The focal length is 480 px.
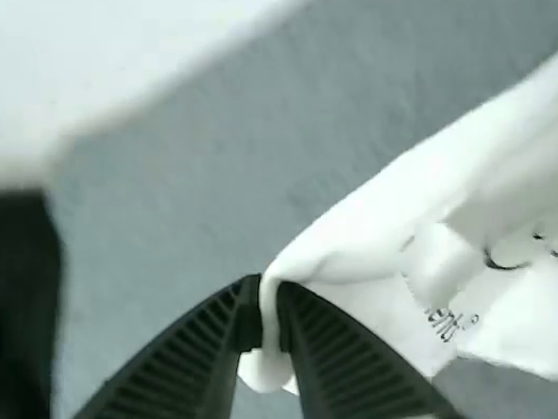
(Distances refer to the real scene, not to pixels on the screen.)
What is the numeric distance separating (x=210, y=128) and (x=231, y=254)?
13.2cm

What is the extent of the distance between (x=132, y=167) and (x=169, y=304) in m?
0.161

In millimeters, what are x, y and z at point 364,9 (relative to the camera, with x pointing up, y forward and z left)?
(173, 412, -73)

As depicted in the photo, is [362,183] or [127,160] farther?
[127,160]

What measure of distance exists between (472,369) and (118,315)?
12.97 inches

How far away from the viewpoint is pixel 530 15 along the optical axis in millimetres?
338

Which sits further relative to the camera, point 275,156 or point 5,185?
point 5,185

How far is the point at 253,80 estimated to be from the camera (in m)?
0.459

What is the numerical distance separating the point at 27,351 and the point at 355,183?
1.307 feet

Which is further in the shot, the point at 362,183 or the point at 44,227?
the point at 44,227

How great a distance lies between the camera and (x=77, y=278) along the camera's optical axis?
521mm

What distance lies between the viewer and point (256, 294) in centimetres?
12.6

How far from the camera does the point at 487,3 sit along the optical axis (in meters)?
0.357

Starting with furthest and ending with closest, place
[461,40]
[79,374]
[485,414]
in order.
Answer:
[79,374], [461,40], [485,414]

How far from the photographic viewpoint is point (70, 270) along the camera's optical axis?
529 mm

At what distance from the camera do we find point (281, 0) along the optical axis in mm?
459

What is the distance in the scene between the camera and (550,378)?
0.927ft

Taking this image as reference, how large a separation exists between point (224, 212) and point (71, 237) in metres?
0.209

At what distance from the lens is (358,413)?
83mm

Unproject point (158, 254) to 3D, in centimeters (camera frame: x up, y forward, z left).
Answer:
(-4.4, 46.9, 11.6)

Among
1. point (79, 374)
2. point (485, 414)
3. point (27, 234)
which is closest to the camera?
point (485, 414)

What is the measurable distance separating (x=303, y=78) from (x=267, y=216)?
0.422ft

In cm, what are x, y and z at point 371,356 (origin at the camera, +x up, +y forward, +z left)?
(-3.0, 9.8, -1.9)
